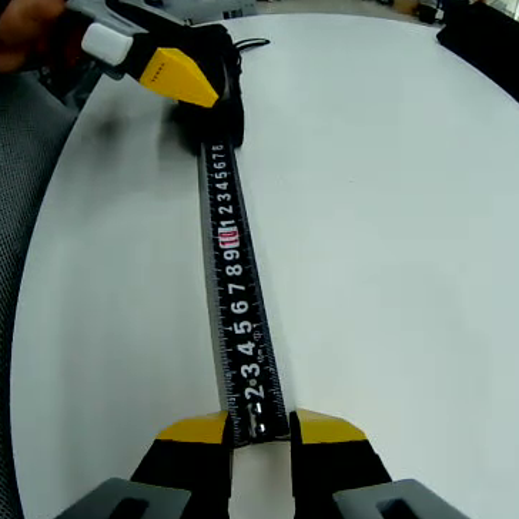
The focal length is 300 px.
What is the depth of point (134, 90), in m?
0.284
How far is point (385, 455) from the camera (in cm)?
11.4
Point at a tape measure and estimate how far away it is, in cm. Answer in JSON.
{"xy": [255, 404], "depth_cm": 11.4}
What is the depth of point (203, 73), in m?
0.151
